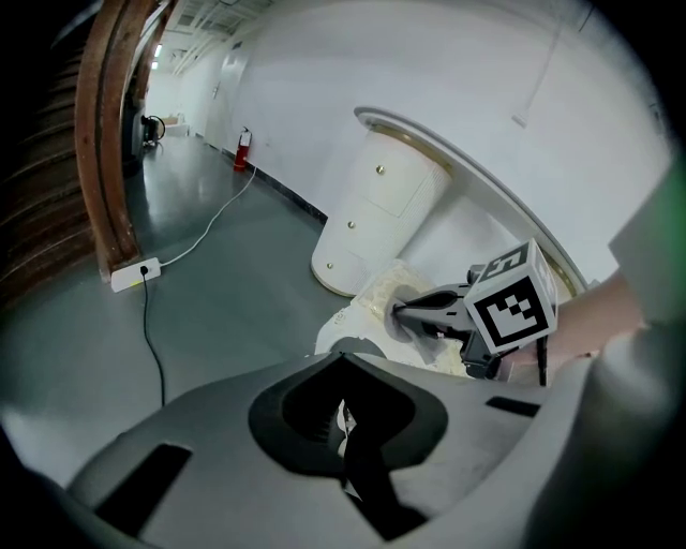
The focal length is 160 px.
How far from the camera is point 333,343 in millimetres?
335

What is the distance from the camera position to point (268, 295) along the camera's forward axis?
0.654 m

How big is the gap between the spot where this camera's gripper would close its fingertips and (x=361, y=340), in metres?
0.213

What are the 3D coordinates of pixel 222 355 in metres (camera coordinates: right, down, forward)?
(-0.377, 0.259, 0.415)

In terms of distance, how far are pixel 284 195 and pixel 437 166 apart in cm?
137.3

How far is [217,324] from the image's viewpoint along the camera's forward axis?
1.546ft

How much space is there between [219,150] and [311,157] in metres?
2.097

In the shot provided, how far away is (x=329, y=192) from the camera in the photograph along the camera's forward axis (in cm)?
117.4

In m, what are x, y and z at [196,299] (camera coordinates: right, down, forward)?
(-0.541, 0.096, 0.485)

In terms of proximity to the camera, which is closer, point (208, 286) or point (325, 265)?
point (208, 286)

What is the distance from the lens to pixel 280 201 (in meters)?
1.324

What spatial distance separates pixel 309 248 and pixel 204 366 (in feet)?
2.673

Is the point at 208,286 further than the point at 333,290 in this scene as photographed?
No

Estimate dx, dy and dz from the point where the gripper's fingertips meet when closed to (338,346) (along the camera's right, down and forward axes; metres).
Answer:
(-0.015, 0.105, 0.224)

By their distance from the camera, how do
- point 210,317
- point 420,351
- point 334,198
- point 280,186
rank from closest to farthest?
point 420,351 → point 210,317 → point 334,198 → point 280,186

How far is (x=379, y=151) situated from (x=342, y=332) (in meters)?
0.553

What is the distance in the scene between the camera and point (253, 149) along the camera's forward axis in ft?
4.674

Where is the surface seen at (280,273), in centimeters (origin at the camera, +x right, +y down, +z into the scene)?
(-29.9, -0.1, 76.7)

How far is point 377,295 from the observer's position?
274 millimetres

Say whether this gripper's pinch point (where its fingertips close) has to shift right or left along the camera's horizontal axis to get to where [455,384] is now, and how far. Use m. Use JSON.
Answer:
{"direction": "right", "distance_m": 0.041}

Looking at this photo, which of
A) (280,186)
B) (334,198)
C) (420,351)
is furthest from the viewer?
(280,186)

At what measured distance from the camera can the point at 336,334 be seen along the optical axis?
32.0cm

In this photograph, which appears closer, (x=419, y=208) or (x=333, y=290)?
(x=419, y=208)

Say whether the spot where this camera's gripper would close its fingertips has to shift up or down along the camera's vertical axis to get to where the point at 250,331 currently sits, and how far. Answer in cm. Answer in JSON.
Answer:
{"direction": "down", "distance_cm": 15.2}

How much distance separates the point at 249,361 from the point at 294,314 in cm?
25.3

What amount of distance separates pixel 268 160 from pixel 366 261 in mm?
1552

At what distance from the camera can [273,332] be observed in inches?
21.76
